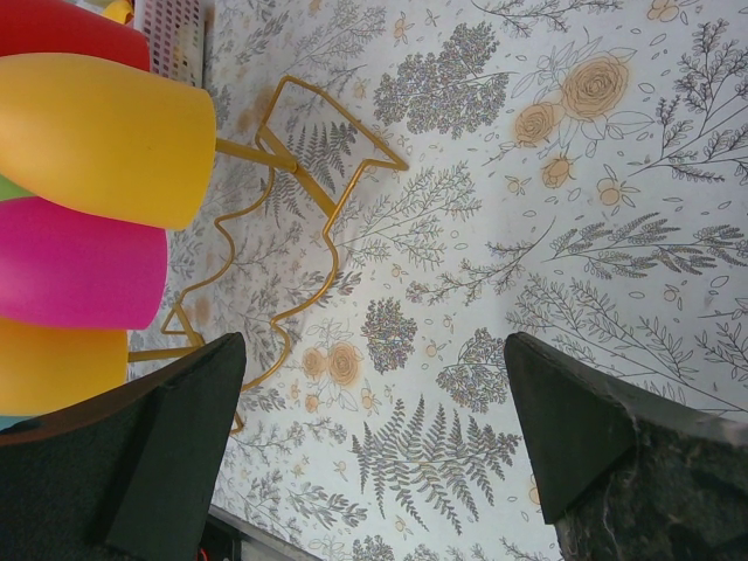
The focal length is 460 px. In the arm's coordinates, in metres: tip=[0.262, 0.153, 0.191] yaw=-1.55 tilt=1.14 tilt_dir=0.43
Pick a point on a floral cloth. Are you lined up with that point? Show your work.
Floral cloth: pixel (567, 207)
Where the gripper would land if lowered straight down: (572, 339)
Error right in the picture ≈ 0.001 m
Error up in the picture ≈ 0.084 m
Picture right, in the arm's axes = (cos(yaw), sin(yaw)) = (cos(-1.55), sin(-1.55)) = (0.021, -1.000)
Picture up, in the arm's axes = (-sin(yaw), cos(yaw)) = (1.000, 0.021)
Move = error right * picture right + error up * picture up = 0.001 * (0.021, -1.000) + 0.084 * (1.000, 0.021) = (0.084, 0.001) m
Goal = tip + move = (0.262, 0.153) + (0.084, 0.001) = (0.346, 0.154) m
Length of the move = sqrt(0.084^2 + 0.001^2) = 0.084 m
Lined up (within 0.02 m)? 0.084 >= 0.02, so no
